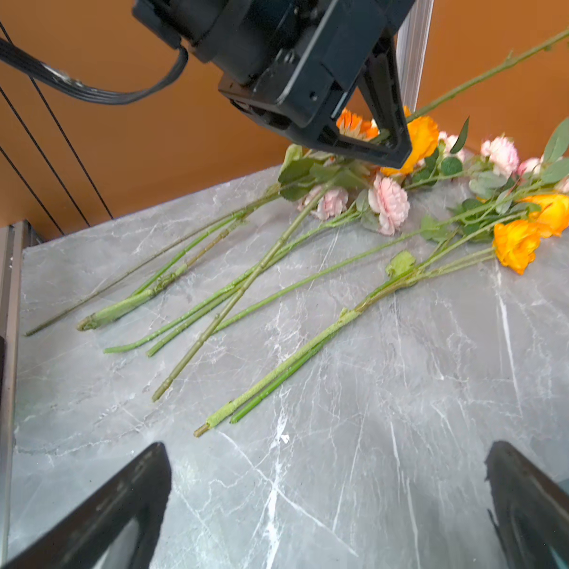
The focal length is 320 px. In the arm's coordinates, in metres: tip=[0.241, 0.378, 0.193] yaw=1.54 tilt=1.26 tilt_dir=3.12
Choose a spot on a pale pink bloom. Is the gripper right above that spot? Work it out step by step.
Pale pink bloom: pixel (388, 200)
Where the gripper would land: (330, 550)
Error right in the picture ≈ 0.080 m
Error up in the picture ≈ 0.326 m
Picture right, in the arm's axes = (cos(yaw), sin(yaw)) = (cos(1.54), sin(1.54)) = (0.031, 1.000)
Picture up, in the arm's axes = (-sin(yaw), cos(yaw)) = (-1.000, 0.031)
Move = error right × picture right + error up × picture up = 0.080 × (0.031, 1.000) + 0.326 × (-1.000, 0.031) = (-0.324, 0.090) m
New position = tip + move = (0.241, 0.378) + (-0.324, 0.090) = (-0.083, 0.468) m
Length of the move = √((-0.324)² + 0.090²) = 0.336 m
Lined up (within 0.02 m)? 0.336 ≥ 0.02, so no
